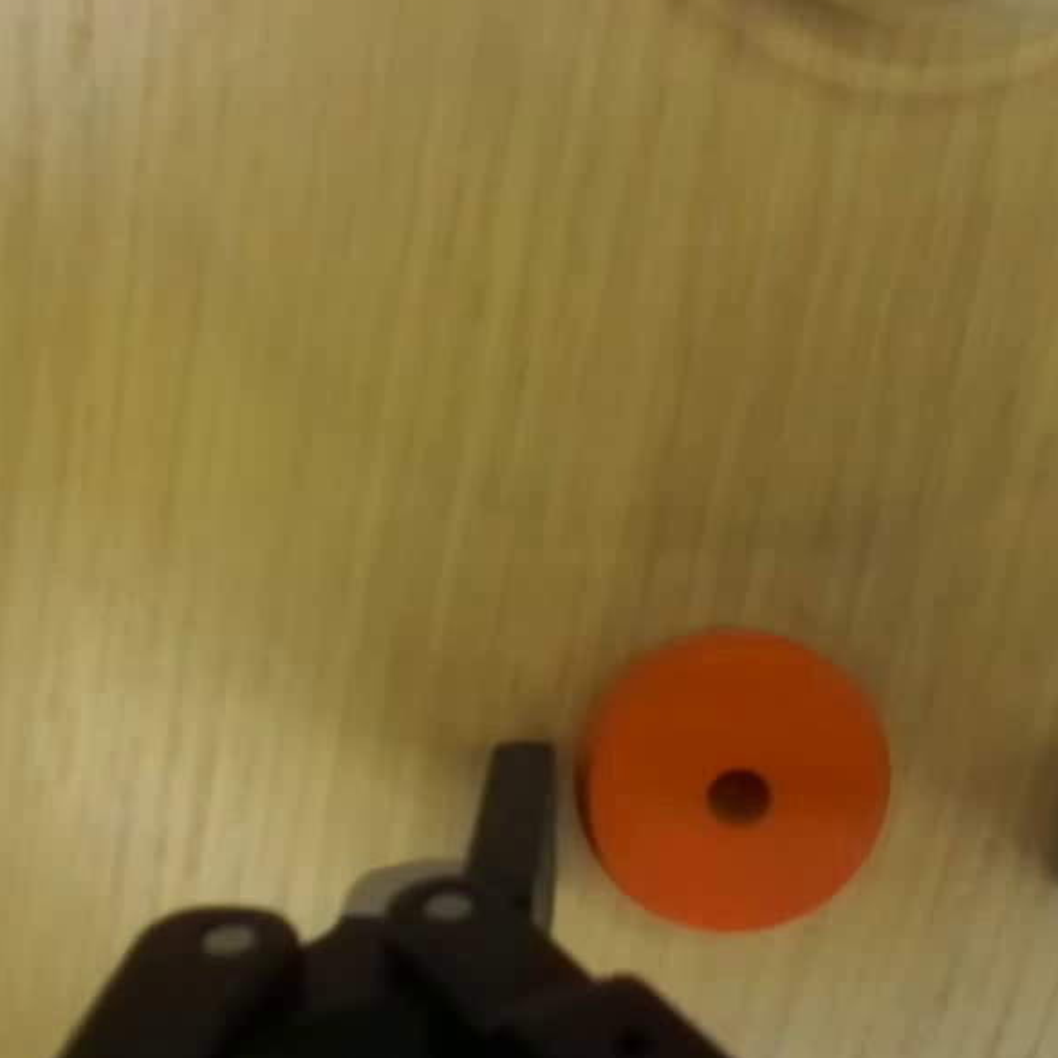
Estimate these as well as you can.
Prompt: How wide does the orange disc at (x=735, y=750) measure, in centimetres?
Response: 3.6

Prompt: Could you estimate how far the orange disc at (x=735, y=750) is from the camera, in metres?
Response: 0.152

